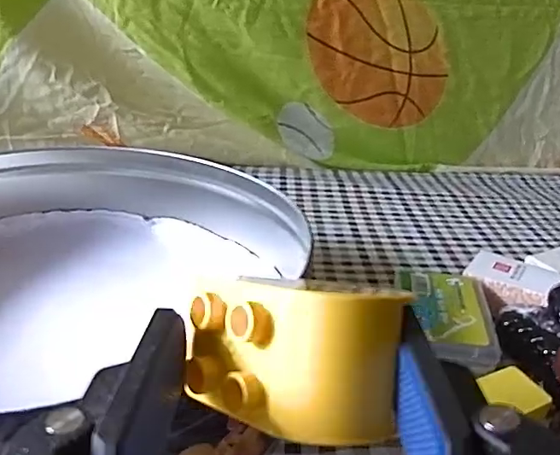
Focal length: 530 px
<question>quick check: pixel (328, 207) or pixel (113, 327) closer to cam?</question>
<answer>pixel (113, 327)</answer>
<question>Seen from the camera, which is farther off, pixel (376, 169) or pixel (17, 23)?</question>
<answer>pixel (376, 169)</answer>
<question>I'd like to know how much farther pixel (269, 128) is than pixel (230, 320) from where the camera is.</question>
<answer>16.8 inches</answer>
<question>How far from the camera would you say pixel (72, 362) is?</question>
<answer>9.0 inches</answer>
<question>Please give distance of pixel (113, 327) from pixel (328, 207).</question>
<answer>9.5 inches</answer>
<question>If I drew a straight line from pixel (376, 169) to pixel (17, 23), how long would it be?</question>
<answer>16.1 inches</answer>
